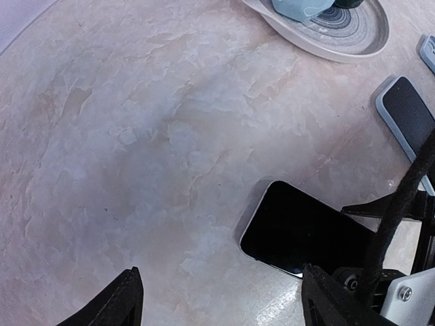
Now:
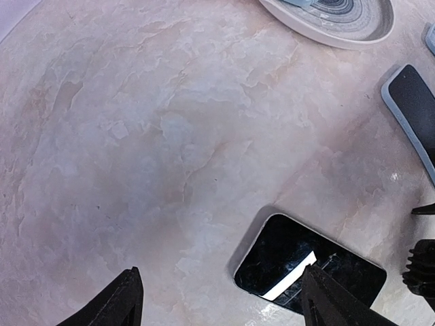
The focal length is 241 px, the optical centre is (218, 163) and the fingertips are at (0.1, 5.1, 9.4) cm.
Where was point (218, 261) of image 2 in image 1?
[220, 262]
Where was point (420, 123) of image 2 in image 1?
[413, 132]
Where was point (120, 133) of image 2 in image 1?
[129, 139]
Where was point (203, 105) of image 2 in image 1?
[208, 115]
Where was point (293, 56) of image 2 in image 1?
[293, 68]
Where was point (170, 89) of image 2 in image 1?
[177, 98]
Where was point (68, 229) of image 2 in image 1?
[75, 230]
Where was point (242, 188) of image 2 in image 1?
[244, 193]
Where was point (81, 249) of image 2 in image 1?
[88, 250]
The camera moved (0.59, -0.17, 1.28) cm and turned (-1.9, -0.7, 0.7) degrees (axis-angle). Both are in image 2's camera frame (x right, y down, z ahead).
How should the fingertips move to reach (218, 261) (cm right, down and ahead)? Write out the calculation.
Match in image 1: (220, 262)
Lens distortion: small
Corrected for the turn = (220, 262) rotated by (1.9, 0.7, -0.7) degrees = (224, 253)
Shift in y = 253 - 261 = -8 px, too small to triangulate
Estimated depth ~ 18.7 cm
Right of the camera ~ 0.0 cm
Down from the camera ~ 8.1 cm
From the fingertips = (right, down, depth) - fingertips = (0.0, 8.1, 18.7) - (0.1, 5.1, 9.4) = (-0.1, 3.0, 9.3) cm
Between the fingers? no
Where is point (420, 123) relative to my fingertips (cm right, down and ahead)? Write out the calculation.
Match in image 1: (413, 132)
Lens distortion: too large to triangulate
Estimated depth ~ 19.3 cm
Right of the camera ~ 21.9 cm
Down from the camera ~ -4.4 cm
From the fingertips = (right, down, depth) - fingertips = (21.9, -4.4, 19.3) - (0.1, 5.1, 9.4) = (21.8, -9.5, 9.9) cm
Between the fingers? no
